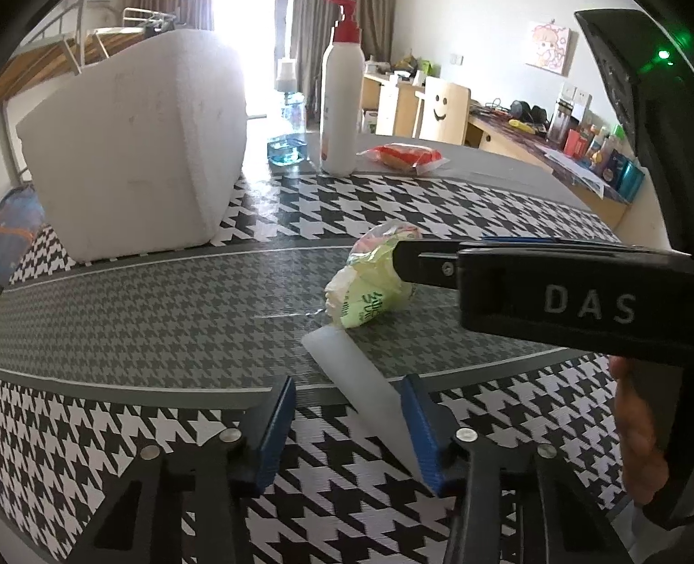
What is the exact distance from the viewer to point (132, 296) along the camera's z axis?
0.16 meters

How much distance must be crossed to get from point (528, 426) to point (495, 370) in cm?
4.0

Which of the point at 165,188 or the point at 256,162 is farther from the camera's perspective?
the point at 256,162

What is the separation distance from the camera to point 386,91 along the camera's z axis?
60.87 inches

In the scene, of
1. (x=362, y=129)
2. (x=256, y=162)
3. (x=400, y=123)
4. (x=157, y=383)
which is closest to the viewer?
(x=157, y=383)

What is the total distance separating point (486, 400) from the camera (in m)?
0.13

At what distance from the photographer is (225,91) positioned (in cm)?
18.0

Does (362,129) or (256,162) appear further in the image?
(362,129)

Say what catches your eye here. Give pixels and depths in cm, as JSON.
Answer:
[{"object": "large white foam box", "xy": [135, 154], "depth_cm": 12.9}, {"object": "white pump bottle", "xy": [341, 95], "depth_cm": 22.3}, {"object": "red soft packet", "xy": [403, 157], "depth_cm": 29.9}, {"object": "white foam strip", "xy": [357, 379], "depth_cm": 12.7}]

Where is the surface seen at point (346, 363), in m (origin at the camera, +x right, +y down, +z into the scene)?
(0.000, 0.039, 0.133)

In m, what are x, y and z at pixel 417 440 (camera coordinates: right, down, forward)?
(0.024, 0.054, 0.084)

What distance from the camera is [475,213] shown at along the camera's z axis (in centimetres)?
26.3

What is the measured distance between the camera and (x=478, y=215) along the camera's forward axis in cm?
25.9

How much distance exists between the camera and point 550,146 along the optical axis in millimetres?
754

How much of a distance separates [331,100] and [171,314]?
22.8cm

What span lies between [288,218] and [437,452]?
0.20m

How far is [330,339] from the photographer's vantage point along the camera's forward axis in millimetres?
140

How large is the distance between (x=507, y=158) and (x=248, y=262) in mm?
513
